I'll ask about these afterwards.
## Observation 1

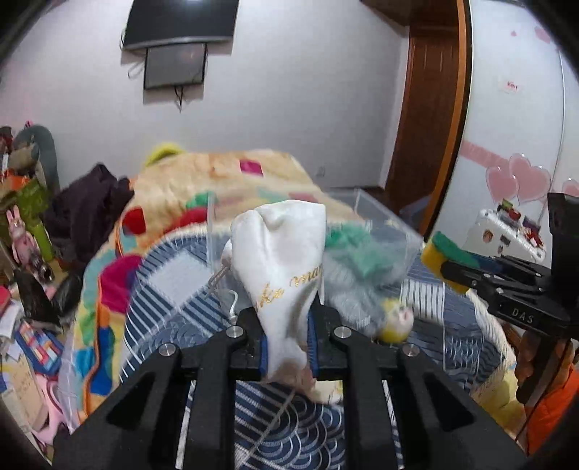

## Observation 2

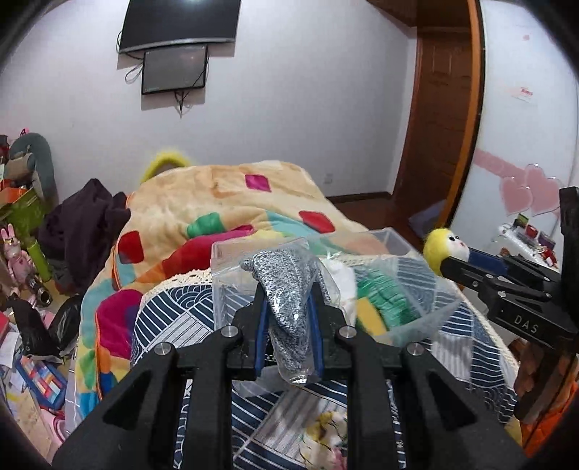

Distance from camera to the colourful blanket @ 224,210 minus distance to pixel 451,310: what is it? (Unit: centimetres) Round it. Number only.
37
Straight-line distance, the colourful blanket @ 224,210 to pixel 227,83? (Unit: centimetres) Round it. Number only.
108
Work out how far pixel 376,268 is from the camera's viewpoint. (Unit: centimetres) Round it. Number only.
33
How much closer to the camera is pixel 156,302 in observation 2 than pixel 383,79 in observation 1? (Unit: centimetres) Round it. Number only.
141
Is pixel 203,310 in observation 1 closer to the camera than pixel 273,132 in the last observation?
yes
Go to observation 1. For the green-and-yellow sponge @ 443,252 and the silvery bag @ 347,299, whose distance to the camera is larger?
silvery bag
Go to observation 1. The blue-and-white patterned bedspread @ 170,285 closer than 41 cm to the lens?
yes
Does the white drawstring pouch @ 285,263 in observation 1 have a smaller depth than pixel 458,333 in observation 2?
yes
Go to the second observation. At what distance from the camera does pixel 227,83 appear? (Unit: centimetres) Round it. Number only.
113
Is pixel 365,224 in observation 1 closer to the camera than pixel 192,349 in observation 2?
no
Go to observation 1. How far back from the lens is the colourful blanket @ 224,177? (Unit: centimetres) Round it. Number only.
69
